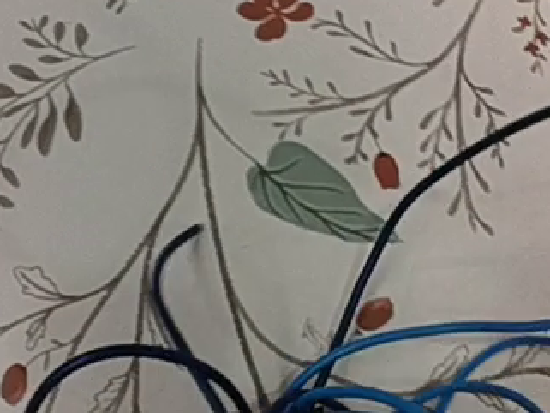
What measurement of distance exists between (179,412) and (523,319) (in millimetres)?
70

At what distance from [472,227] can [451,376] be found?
0.032 m

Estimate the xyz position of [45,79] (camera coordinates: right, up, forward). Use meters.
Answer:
(-0.054, 0.029, 0.127)

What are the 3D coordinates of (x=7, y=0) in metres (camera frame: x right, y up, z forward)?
(-0.070, 0.052, 0.135)

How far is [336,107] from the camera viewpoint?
0.418 ft

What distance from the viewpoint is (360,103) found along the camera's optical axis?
128 mm

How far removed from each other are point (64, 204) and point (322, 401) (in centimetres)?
6.5

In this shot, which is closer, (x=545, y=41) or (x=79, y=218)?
(x=79, y=218)

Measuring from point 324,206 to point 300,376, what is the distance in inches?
1.37

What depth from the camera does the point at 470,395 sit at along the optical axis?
0.350 ft

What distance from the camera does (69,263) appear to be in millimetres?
112

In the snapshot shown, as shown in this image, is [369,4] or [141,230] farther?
[369,4]

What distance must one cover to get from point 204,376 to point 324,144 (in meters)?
0.054

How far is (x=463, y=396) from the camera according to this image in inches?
4.19

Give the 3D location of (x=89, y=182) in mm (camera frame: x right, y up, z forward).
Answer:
(-39, 5, 119)

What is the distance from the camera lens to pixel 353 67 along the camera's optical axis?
131mm

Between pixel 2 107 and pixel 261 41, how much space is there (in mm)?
63

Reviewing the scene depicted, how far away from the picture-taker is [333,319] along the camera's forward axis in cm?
11.1

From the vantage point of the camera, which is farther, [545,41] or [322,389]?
[545,41]

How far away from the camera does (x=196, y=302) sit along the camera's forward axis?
0.365 ft

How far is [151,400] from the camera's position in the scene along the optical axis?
104 mm
